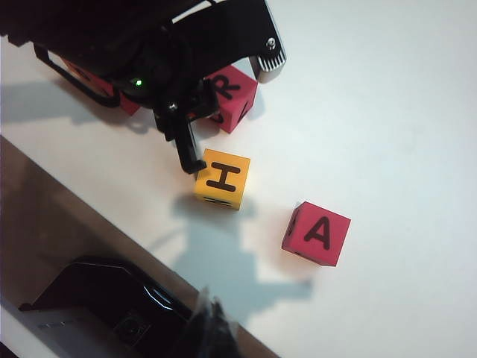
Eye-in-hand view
How deep is the pink-red block at 235,89 relative to the fingertips, in the gripper's pointing direction? Answer: 308 mm
